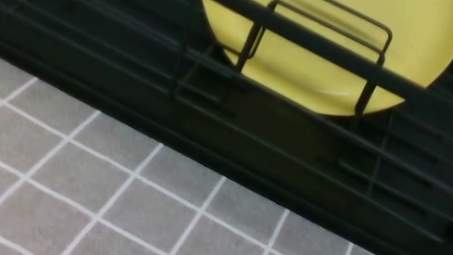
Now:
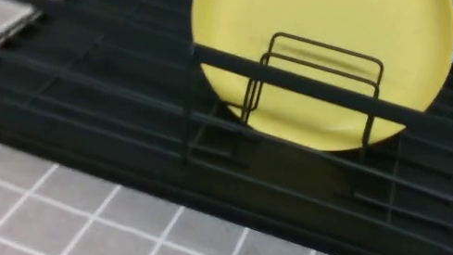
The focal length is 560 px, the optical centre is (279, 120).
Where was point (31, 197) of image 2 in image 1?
[4, 106]
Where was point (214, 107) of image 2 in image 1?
[210, 47]
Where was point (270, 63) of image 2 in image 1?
[277, 11]
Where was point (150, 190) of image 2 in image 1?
[131, 121]
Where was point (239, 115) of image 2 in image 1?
[234, 61]
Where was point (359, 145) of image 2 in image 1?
[352, 113]
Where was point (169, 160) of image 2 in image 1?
[155, 95]
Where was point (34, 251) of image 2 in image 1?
[1, 163]
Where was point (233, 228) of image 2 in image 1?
[211, 175]
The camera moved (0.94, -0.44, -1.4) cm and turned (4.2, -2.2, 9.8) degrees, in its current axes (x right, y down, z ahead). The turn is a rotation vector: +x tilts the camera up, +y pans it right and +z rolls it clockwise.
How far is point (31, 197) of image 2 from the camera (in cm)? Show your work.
Match in image 1: (4, 106)
Lens distortion: small
Corrected for the turn = (4, 106) rotated by (-4.2, 2.2, -9.8) degrees = (34, 191)
Shift in y = 191 - 197 = -6 px, too small to triangulate
Depth ≈ 37.5 cm
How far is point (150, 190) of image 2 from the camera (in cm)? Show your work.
Match in image 1: (131, 121)
Lens distortion: small
Corrected for the turn = (131, 121) rotated by (-4.2, 2.2, -9.8) degrees = (159, 185)
Shift in x = 159 - 150 = 9 px, too small to triangulate
Depth ≈ 39.6 cm
